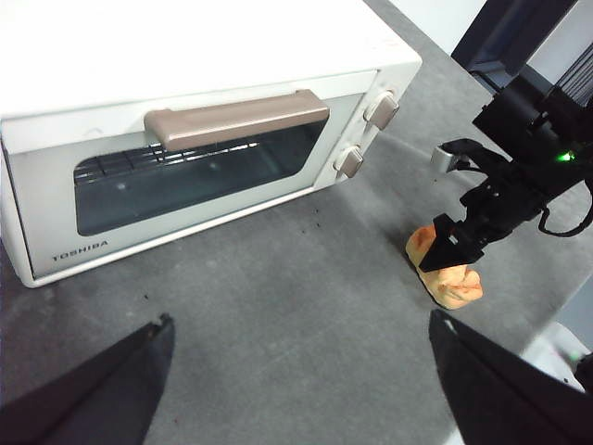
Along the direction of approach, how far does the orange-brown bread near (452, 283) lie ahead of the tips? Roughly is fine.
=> 13 inches.
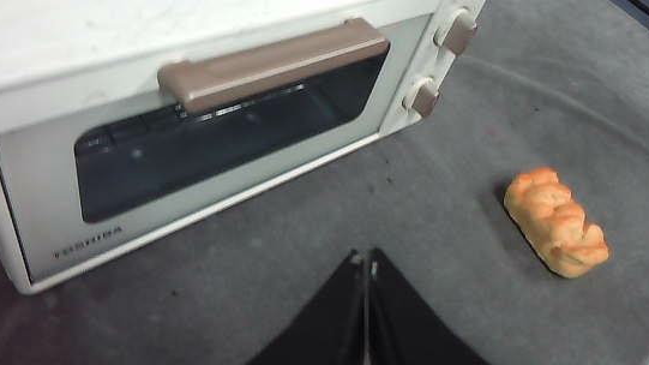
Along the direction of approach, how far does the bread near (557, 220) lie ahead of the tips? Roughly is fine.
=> 13 inches.
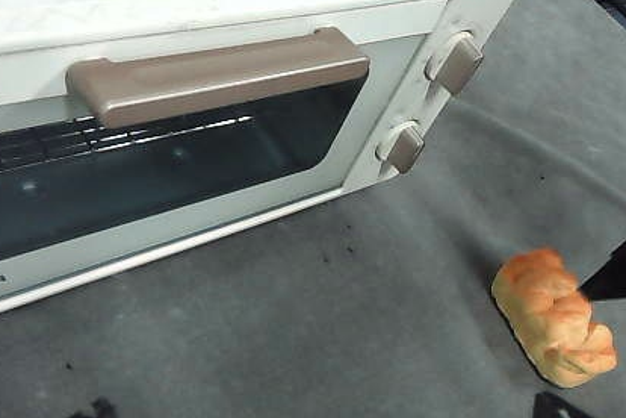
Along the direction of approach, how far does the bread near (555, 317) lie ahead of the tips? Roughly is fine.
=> 13 inches.
